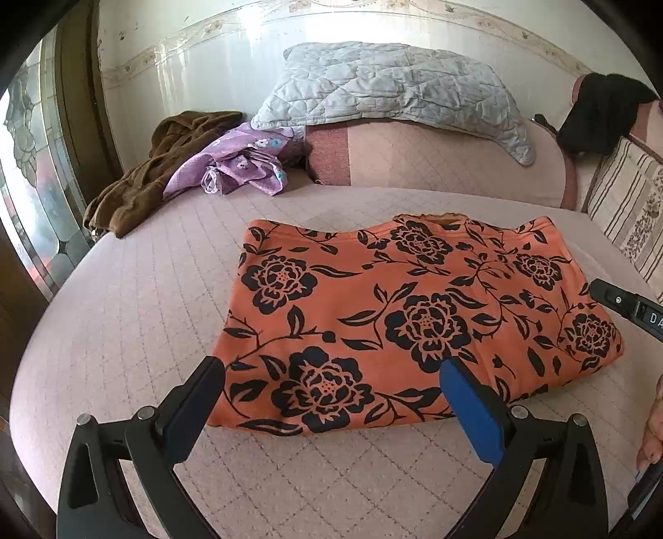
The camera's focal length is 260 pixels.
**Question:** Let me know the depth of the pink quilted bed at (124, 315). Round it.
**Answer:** 0.26 m

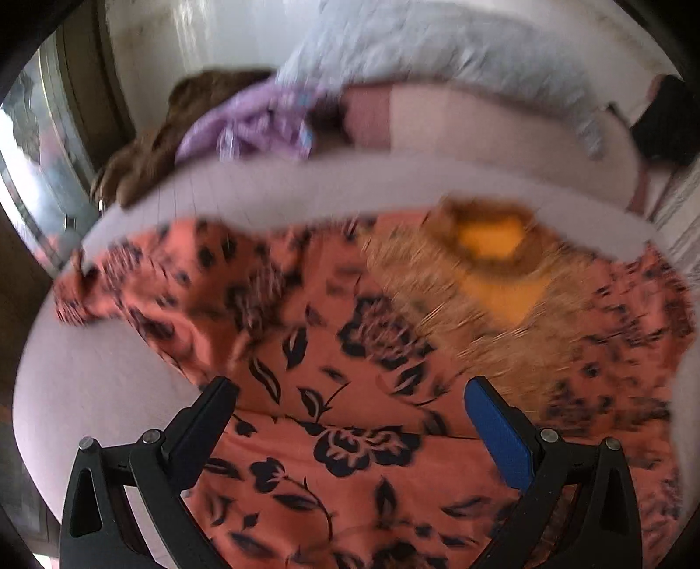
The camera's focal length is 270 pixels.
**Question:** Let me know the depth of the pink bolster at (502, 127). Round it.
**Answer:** 0.35 m

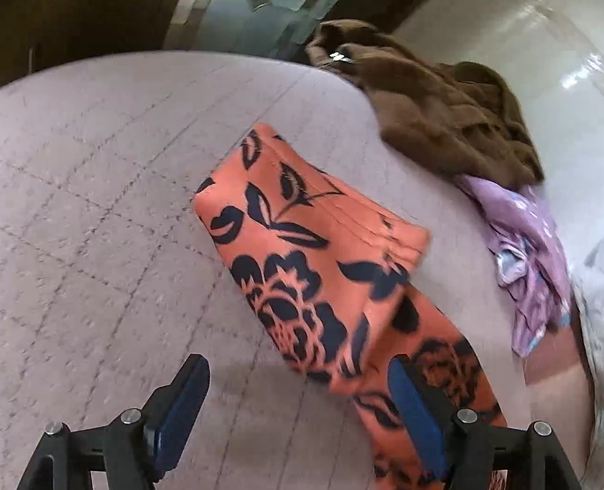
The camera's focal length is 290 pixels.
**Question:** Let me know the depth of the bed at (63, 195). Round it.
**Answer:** 0.11 m

